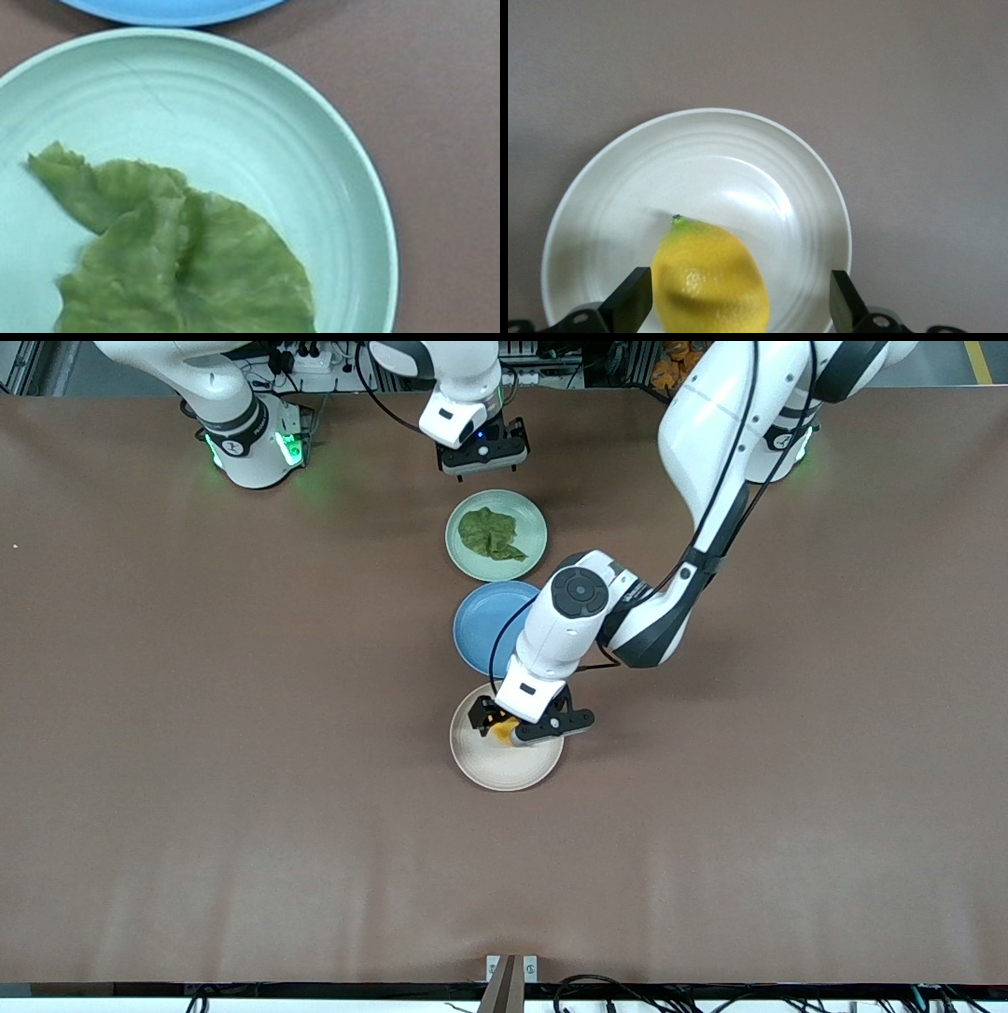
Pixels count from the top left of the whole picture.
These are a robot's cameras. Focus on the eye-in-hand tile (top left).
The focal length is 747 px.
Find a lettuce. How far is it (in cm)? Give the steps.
Pixel: (187, 299)
Edges: (62, 302), (302, 268)
Span in pixels = sqrt((302 - 62)^2 + (302 - 268)^2) = 242 px
True span ≈ 10.3 cm
Distance = focal length * true span / span in pixels = 747 * 10.3 / 242 = 31.8 cm
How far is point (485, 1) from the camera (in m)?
0.299
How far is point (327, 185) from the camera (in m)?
0.306
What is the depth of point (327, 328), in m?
0.314
